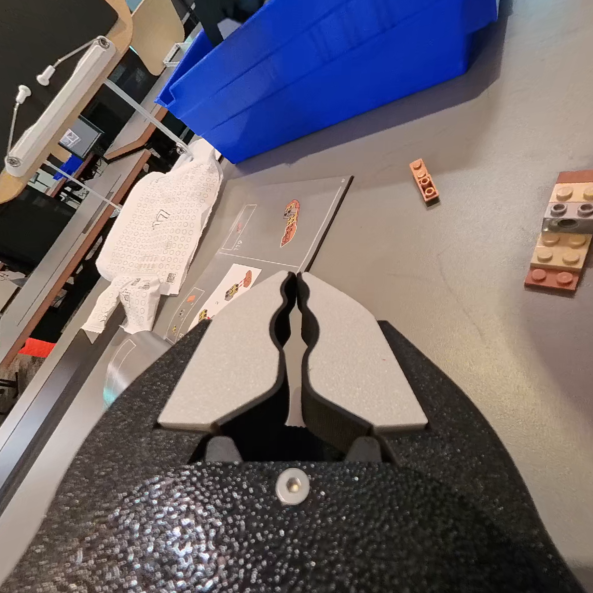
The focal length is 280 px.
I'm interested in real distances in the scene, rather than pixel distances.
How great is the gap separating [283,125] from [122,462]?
0.308 m

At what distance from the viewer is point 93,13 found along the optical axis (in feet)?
1.174

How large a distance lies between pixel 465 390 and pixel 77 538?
0.131 meters

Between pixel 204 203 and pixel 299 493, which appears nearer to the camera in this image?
pixel 299 493

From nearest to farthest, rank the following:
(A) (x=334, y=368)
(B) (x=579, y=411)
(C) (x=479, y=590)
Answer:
(C) (x=479, y=590) < (A) (x=334, y=368) < (B) (x=579, y=411)

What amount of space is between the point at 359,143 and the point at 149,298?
255 mm

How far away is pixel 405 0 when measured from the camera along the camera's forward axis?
0.550ft

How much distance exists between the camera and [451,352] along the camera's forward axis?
128mm

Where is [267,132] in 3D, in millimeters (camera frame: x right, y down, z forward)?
(-31, -176, 297)

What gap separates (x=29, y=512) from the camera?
0.275m

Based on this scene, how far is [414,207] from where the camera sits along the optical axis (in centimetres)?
17.5

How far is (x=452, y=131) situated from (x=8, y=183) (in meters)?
0.502

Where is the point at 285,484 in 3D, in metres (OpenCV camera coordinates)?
(-0.002, 0.034, 0.050)

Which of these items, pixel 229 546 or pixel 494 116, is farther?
pixel 494 116

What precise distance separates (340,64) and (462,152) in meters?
0.119

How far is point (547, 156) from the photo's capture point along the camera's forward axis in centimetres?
14.2

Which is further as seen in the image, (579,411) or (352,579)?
(579,411)

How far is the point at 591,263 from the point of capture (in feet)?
0.372

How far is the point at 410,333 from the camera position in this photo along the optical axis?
0.142 metres

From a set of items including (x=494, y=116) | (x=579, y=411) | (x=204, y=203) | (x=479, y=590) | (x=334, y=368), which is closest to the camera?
(x=479, y=590)

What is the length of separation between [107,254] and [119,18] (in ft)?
1.040

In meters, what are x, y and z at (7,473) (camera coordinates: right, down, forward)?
(-0.364, 0.223, 0.345)

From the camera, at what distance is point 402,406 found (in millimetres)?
67
